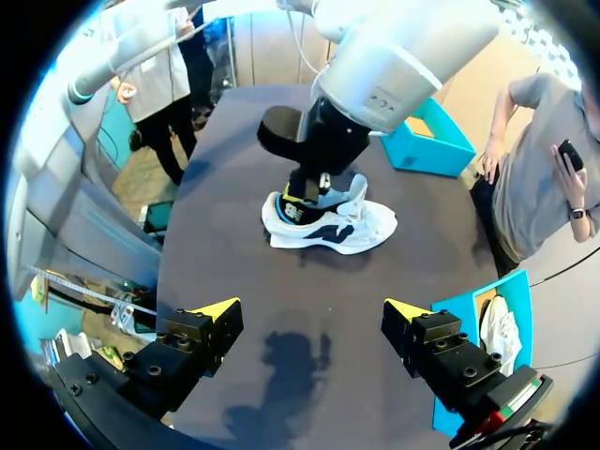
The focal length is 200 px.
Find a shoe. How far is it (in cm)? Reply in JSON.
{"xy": [361, 224], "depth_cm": 37.4}
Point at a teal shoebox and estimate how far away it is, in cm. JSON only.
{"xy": [444, 154], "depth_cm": 48.2}
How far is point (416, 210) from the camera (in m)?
0.496
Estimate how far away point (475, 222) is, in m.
0.507
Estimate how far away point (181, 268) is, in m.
0.376
